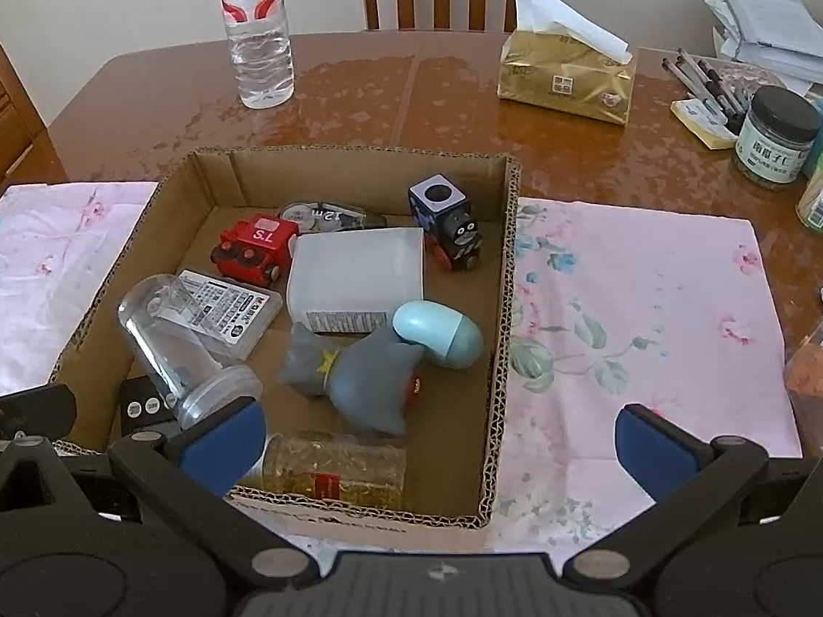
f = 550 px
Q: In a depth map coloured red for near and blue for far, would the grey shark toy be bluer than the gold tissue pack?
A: no
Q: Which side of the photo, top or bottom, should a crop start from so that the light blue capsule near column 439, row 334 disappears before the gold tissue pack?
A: bottom
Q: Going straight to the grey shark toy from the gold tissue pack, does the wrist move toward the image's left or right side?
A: left
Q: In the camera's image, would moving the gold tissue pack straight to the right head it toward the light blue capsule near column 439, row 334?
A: no
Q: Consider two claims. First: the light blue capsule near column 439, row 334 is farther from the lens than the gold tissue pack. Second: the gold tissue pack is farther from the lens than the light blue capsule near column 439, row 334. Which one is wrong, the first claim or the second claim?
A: the first claim
